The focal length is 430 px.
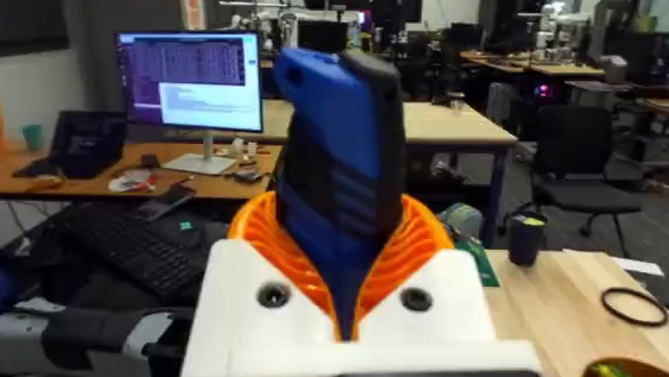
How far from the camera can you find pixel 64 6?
294.3 centimetres

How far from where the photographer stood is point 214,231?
39.46 inches

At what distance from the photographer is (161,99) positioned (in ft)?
5.54

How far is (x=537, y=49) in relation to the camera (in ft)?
15.72

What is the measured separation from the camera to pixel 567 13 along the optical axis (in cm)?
497.5

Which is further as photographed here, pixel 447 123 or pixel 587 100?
pixel 587 100

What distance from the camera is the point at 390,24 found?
5.08 metres

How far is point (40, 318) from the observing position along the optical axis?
439 mm

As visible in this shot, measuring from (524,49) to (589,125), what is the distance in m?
2.94

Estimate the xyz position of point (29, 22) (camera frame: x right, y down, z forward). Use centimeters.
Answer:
(-187.9, -102.5, 263.7)

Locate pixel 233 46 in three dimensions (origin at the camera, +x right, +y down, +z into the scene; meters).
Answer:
(-0.356, -0.498, 1.518)

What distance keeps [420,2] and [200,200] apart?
454.8cm

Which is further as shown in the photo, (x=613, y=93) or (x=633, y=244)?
(x=613, y=93)

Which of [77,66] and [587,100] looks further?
[587,100]

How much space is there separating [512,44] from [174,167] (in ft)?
15.25

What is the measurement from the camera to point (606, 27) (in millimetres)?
4080

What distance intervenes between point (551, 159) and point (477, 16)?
11.431ft

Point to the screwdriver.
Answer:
(333, 129)
